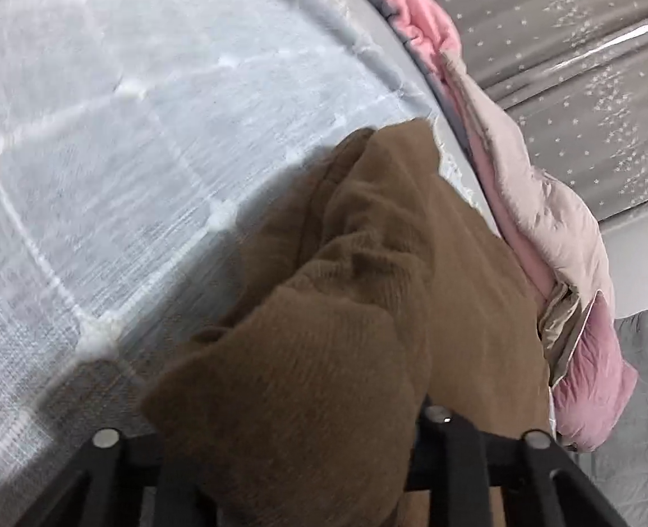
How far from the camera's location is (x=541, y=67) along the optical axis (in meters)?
1.404

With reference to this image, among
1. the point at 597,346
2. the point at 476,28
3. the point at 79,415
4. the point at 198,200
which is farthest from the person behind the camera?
the point at 476,28

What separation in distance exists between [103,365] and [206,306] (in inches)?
1.74

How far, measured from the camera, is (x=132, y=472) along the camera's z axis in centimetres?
6.1

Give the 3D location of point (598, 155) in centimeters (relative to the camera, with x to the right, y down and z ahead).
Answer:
(169.3, -68.1, 153.7)

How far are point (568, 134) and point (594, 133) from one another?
19.3 cm

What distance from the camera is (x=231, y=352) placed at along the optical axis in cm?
6.3

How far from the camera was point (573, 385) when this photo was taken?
662 mm

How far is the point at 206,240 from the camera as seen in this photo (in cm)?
12.4

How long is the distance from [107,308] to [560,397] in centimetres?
94.2

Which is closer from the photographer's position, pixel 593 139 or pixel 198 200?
pixel 198 200

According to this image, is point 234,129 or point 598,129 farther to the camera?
point 598,129

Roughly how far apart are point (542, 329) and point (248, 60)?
903mm

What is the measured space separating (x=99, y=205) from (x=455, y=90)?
72.5cm

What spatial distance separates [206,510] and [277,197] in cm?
13.7

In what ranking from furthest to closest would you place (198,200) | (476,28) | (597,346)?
(476,28) → (597,346) → (198,200)

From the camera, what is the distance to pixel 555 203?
74.4cm

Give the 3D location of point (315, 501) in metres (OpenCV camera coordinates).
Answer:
(-0.002, 0.045, 0.054)

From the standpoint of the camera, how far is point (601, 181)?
1.609m

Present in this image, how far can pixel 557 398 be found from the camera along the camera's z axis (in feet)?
2.211

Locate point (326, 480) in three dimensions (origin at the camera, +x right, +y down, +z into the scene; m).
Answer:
(0.000, 0.041, 0.056)

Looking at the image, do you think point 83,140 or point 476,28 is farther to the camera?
point 476,28

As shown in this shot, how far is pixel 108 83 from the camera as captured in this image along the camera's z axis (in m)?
0.103
